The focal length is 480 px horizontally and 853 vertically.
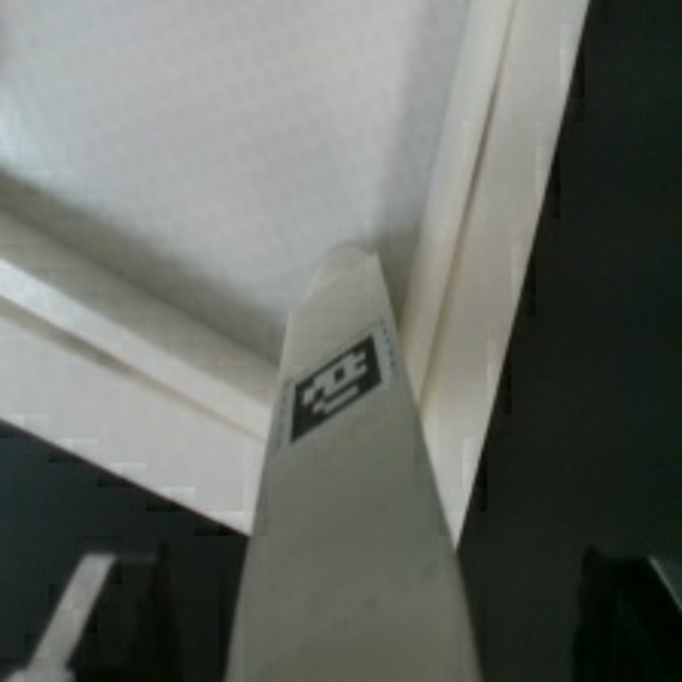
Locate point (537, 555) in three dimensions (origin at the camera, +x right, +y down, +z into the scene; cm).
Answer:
(8.2, 5.3, 20.6)

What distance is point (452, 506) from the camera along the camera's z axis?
169 mm

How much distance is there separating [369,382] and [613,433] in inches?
5.72

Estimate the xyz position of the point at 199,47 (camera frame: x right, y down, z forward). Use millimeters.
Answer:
(-51, -56, 168)

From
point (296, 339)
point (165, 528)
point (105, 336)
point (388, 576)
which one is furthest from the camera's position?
point (165, 528)

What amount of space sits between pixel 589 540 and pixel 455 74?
125mm

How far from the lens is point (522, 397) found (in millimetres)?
194

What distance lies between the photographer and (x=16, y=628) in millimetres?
204

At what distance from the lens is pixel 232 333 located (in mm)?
184

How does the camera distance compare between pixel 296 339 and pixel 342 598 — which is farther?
pixel 296 339

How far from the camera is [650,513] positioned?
0.672 feet

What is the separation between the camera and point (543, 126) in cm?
15.1

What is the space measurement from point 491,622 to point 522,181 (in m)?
0.114

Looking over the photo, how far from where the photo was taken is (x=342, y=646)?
0.058 meters

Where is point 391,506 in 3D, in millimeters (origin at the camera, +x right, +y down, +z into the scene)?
(7, 14, 70)

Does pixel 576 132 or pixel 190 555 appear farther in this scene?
pixel 190 555

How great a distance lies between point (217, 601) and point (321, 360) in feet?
0.382

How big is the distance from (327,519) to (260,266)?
115 mm

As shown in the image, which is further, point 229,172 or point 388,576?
point 229,172

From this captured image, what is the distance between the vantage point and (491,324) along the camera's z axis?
160mm

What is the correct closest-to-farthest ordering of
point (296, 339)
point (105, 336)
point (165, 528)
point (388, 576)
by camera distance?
point (388, 576) → point (296, 339) → point (105, 336) → point (165, 528)

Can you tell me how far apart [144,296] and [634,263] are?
186mm

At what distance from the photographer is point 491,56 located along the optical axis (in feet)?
0.494
